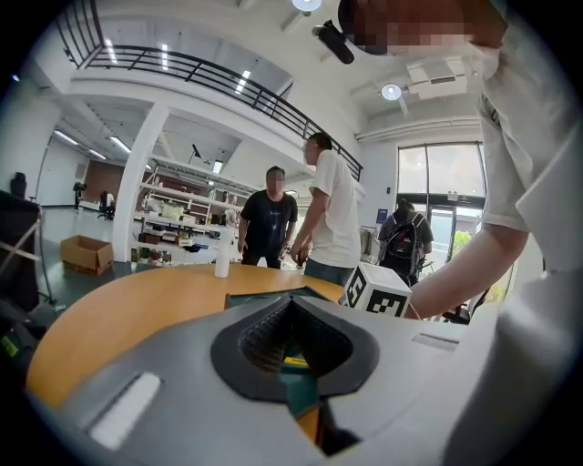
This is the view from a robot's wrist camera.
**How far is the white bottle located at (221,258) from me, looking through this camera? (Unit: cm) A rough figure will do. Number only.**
50

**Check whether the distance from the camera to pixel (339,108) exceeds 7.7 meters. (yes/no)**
No.

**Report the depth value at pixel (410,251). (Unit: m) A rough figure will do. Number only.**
0.83

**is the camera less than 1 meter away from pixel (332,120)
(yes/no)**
No.

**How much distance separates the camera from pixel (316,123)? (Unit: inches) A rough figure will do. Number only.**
117

